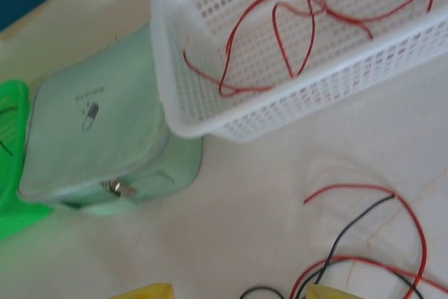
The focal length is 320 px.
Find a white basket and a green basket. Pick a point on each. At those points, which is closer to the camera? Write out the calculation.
White basket: pixel (347, 62), depth: about 25.9 cm
Green basket: pixel (6, 215), depth: about 43.8 cm
Depths: 25.9 < 43.8
Answer: white basket
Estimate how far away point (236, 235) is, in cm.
36.4
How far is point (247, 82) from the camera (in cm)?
42.5
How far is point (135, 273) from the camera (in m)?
0.406
